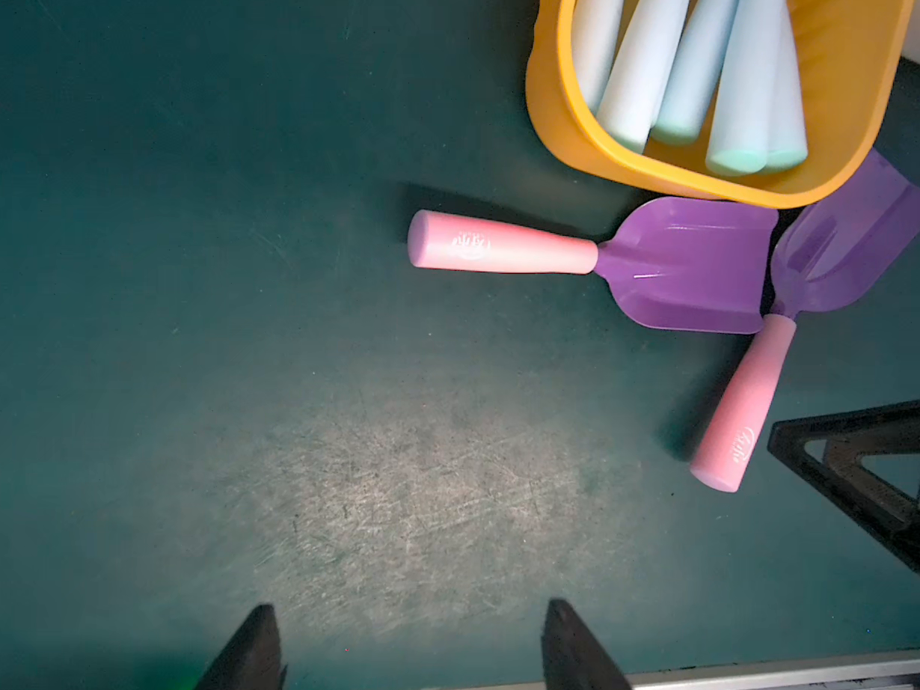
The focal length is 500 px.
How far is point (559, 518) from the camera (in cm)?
30.3
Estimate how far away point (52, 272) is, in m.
0.24
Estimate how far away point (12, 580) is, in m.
0.25
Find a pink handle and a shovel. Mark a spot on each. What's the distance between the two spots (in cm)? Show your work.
Pink handle: pixel (731, 435), depth ≈ 28.8 cm
Shovel: pixel (682, 260), depth ≈ 28.3 cm
Offset in the image plane ≈ 9.8 cm
Depth offset = 28.8 - 28.3 = 0.5 cm
Total distance = √(offset in the image plane² + depth offset²) = √(9.8² + 0.5²) = 9.8 cm
